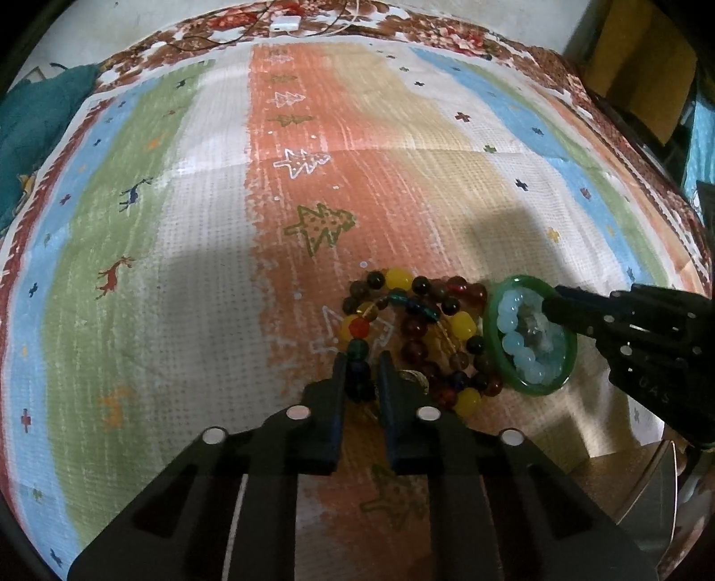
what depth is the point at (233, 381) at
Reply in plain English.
The distance between the camera and the point at (233, 381) comes out to 11.2 centimeters.
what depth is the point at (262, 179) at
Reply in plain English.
The distance between the camera and the point at (262, 179) comes out to 17.0 centimeters.
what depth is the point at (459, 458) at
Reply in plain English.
The distance between the camera and the point at (459, 458) comes out to 5.7 centimeters.
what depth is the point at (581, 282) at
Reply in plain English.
The distance between the camera and the point at (581, 282) comes out to 17.4 centimeters.
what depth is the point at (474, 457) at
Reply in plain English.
The distance between the camera and the point at (474, 457) comes out to 5.7 centimeters.
